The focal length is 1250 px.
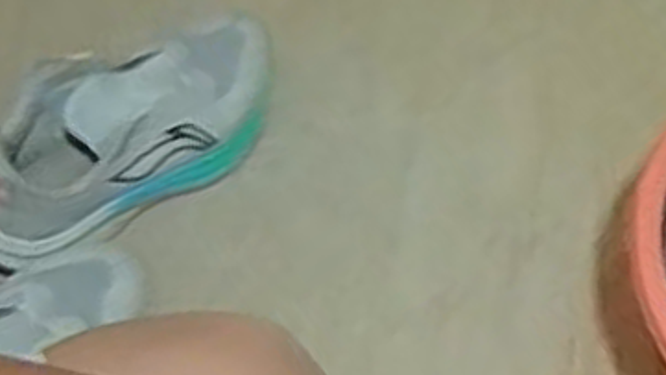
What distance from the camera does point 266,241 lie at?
95.5cm

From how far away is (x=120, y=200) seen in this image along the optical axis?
36.43 inches

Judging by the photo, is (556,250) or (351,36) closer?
(556,250)

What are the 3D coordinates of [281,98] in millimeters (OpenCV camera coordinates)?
(-43, -73, 1033)

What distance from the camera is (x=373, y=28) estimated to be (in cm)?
108.4

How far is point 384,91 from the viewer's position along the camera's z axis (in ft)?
3.414

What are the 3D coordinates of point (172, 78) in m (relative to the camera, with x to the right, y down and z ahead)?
(-0.125, -0.085, 0.970)

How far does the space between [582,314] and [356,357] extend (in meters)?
0.170

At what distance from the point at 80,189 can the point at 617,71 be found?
44.2 cm

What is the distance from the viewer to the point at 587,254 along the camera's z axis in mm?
962

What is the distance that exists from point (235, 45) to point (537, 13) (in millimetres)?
271

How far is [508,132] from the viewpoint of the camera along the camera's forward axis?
1.014 meters

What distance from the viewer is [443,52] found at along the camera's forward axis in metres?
1.063

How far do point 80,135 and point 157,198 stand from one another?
7.6 cm

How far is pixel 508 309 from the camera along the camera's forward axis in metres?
0.946

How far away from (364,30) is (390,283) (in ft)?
0.810

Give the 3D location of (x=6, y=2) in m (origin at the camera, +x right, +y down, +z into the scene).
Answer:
(-0.281, -0.159, 1.063)

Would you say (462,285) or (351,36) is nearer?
(462,285)

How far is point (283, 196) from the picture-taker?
0.979 m

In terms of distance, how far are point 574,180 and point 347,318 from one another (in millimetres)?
211
